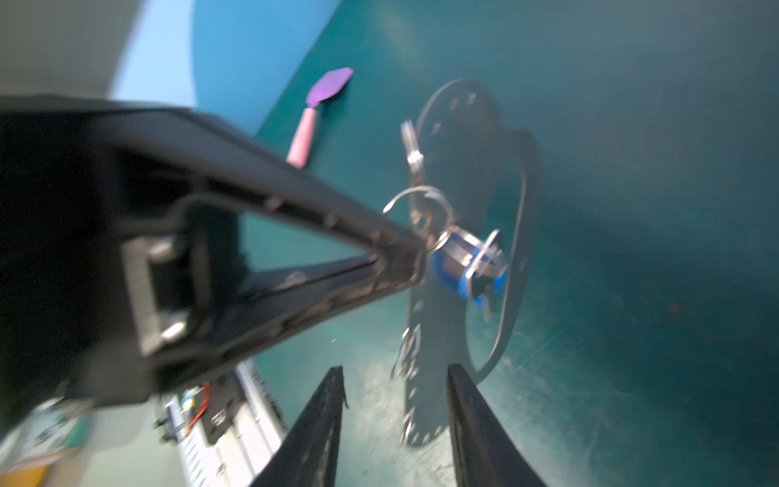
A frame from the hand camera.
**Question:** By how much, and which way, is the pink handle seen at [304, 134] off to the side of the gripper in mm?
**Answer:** 136 mm to the left

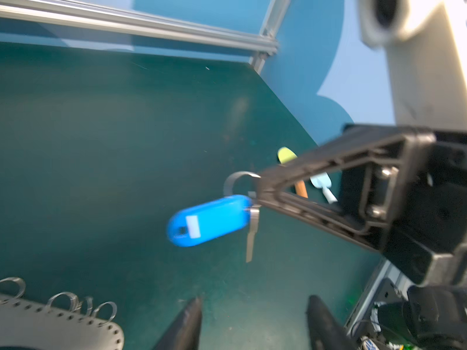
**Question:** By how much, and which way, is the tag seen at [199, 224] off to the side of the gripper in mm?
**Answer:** 28 mm to the left

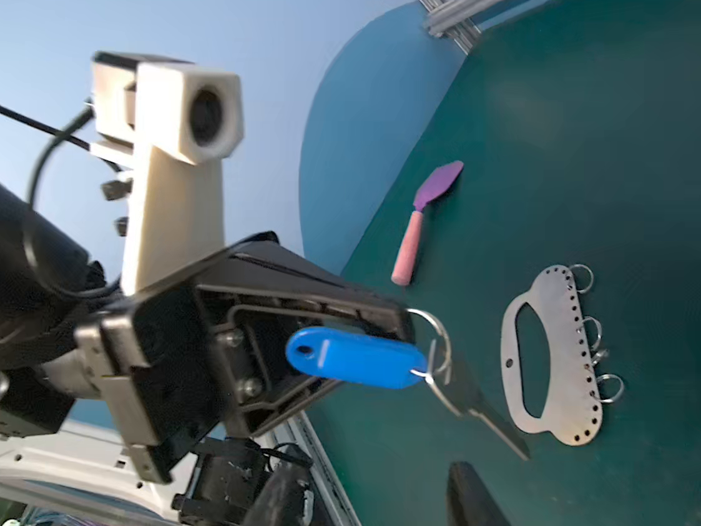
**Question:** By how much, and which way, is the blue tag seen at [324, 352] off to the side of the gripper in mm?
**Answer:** 13 mm to the left

